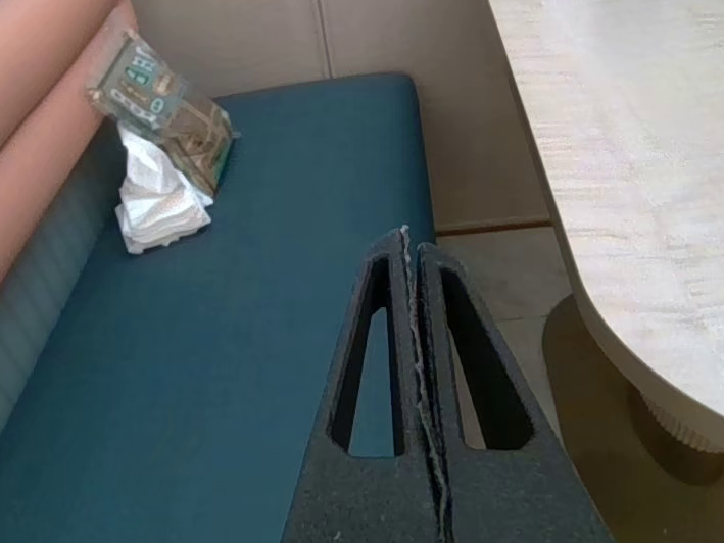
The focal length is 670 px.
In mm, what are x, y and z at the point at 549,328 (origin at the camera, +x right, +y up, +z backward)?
(373, -111, -1325)

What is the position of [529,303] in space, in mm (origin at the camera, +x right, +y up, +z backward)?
(375, -71, -1498)

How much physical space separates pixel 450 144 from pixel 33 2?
98.2 cm

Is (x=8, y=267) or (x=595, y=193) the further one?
(x=8, y=267)

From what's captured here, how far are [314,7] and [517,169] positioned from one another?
0.629 m

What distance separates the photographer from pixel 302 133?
1296 mm

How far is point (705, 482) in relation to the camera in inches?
40.49

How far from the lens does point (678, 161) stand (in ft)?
1.605

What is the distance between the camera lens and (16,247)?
2.671ft

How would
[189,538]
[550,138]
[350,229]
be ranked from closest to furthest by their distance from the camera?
[550,138]
[189,538]
[350,229]

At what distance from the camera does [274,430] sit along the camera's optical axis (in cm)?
74.7

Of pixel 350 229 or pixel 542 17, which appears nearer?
pixel 542 17

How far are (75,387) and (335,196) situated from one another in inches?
19.75

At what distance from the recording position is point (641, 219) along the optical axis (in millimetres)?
444

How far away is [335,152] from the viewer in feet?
4.002

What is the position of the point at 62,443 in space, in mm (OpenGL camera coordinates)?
(-354, -203, -774)

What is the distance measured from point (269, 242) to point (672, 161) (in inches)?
25.83

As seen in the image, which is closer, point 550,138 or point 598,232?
point 598,232

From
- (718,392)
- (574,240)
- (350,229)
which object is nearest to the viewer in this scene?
(718,392)

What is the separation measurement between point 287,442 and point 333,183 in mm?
533

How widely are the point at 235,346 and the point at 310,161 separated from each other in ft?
1.512

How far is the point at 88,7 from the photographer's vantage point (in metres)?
1.070

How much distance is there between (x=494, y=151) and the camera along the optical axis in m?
1.642
